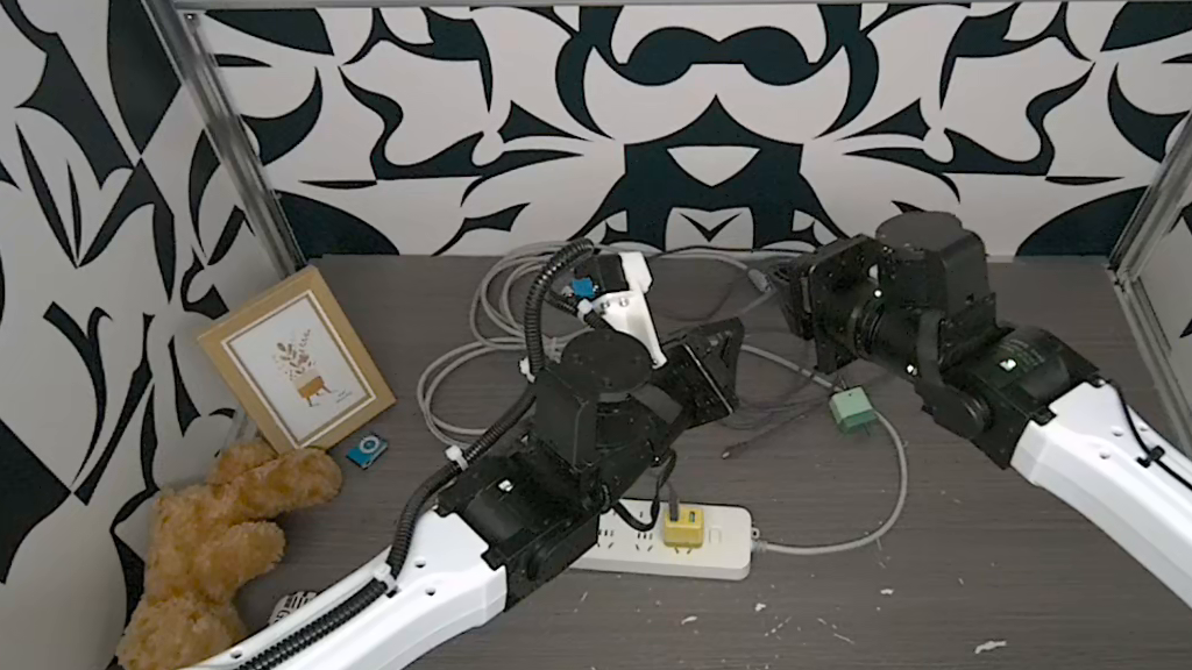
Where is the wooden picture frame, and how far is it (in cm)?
(290, 358), 98.5 cm
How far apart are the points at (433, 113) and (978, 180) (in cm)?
70.4
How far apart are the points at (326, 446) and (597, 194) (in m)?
0.47
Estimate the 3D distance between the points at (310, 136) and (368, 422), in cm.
37.1
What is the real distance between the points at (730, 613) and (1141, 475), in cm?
50.8
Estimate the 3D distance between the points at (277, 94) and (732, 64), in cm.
54.6
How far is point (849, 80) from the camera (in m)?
1.06
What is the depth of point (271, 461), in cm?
96.7
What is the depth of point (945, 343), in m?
0.57
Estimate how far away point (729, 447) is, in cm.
104.5
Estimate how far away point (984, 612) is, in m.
0.93
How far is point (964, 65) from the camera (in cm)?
104.5
